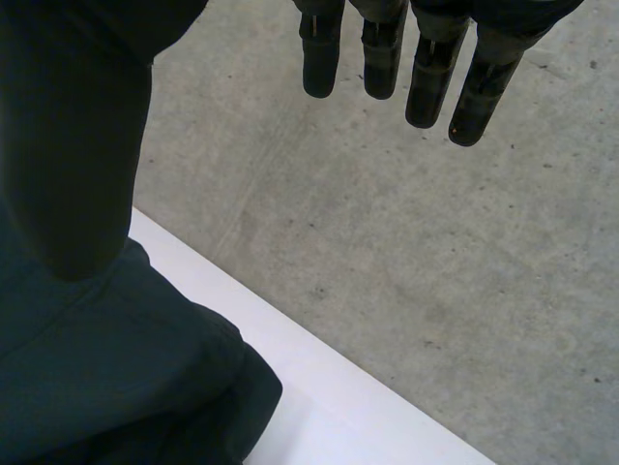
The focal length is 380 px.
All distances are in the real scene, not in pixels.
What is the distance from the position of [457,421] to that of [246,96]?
675 mm

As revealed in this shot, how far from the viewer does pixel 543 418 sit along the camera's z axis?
23.65 inches

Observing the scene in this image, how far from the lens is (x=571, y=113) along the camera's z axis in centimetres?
55.5

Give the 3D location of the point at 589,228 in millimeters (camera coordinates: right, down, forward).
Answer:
(421, -2, 560)

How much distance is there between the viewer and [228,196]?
713 millimetres

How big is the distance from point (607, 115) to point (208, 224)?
2.186ft

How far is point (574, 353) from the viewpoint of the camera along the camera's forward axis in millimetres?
579

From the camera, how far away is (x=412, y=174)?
2.047ft

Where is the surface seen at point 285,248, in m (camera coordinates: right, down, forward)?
(-0.037, 0.035, 0.693)

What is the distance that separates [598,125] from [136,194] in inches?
31.50

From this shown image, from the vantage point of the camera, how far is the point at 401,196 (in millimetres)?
631

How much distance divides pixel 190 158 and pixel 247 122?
5.26 inches

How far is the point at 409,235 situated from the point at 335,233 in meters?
0.126

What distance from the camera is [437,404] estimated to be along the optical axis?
0.646m

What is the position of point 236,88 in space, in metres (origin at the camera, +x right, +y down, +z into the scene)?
(-0.126, -0.255, 0.690)

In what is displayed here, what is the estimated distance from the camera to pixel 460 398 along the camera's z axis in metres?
0.634

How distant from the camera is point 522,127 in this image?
0.574 m

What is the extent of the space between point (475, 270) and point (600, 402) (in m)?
0.267
